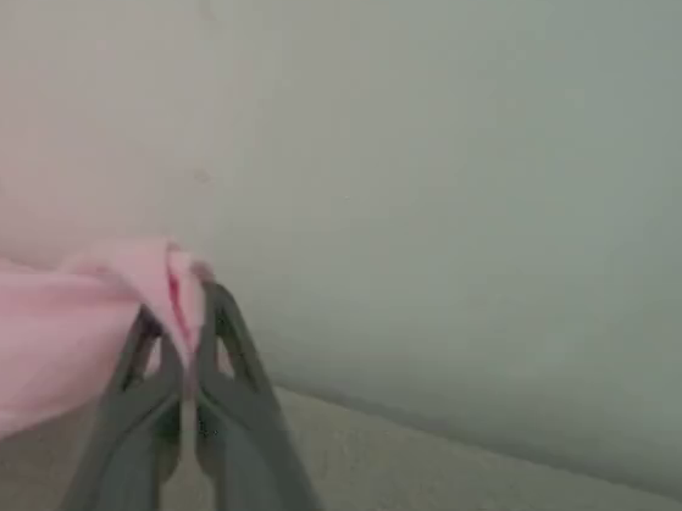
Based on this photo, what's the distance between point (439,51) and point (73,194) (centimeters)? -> ~20cm
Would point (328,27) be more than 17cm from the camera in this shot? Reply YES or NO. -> YES
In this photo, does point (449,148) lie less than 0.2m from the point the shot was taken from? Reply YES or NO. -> NO
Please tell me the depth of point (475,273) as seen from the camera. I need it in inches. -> ~13in
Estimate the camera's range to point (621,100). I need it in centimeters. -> ~25cm
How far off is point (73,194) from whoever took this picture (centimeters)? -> ~31cm
